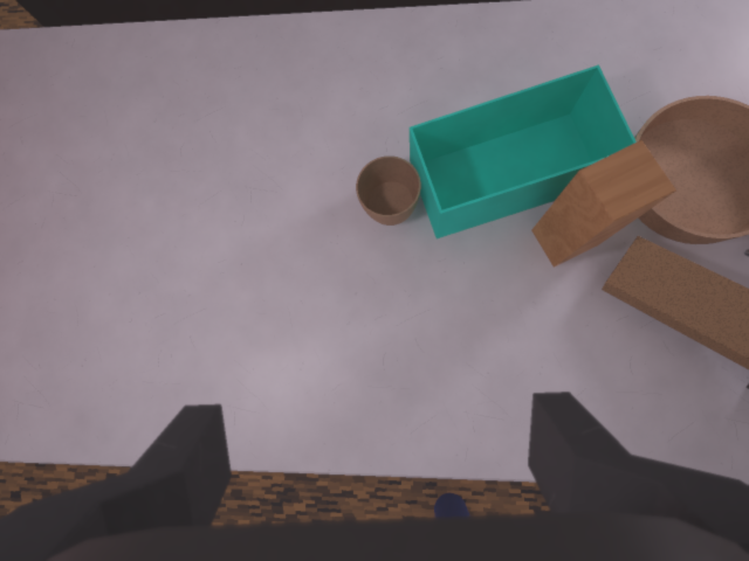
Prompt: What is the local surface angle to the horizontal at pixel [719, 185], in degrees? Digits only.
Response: 0

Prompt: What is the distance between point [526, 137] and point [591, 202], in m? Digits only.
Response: 0.18

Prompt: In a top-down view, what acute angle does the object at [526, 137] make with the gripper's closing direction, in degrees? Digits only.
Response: 15

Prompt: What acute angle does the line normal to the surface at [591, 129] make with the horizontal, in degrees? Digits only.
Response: 0

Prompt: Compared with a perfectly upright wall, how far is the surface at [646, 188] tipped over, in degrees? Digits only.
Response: 90

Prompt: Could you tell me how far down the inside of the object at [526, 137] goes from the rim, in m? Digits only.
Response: 0.08

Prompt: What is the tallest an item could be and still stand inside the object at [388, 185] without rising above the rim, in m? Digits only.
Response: 0.04

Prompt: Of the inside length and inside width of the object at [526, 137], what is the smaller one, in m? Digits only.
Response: 0.08

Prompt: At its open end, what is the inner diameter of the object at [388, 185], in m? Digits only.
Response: 0.06

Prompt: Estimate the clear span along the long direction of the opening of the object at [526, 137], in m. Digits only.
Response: 0.17

